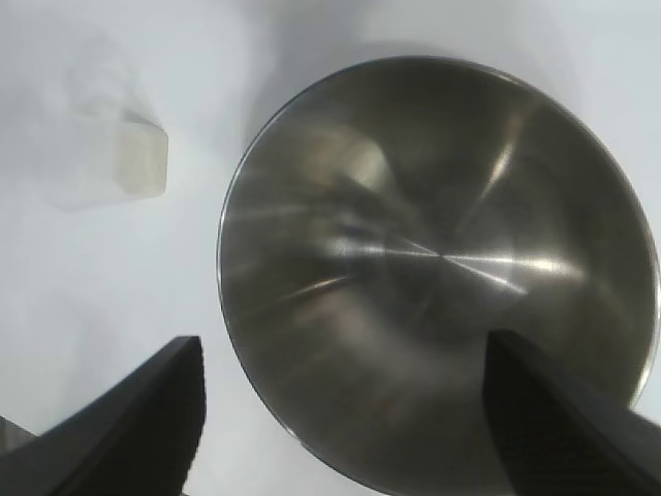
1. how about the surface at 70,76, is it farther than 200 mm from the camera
yes
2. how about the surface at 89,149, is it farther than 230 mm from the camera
yes
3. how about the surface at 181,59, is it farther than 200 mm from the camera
yes
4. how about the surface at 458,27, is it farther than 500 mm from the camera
no
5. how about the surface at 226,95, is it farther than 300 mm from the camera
yes
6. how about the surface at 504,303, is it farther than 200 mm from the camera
yes
